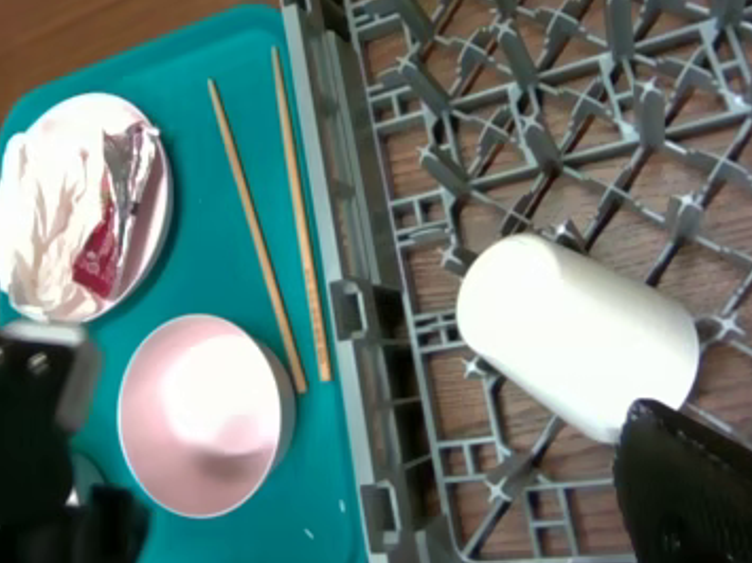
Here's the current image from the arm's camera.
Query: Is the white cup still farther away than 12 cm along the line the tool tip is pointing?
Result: Yes.
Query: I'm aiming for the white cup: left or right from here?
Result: Right.
